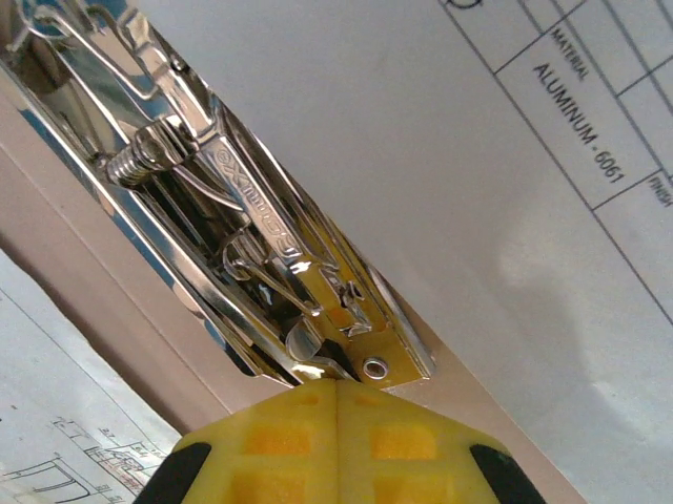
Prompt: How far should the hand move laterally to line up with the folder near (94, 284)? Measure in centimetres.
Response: left by 5.9

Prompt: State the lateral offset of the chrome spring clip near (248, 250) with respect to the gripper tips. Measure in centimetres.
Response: left by 1.8

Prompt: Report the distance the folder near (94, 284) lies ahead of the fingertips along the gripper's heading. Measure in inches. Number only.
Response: 0.6

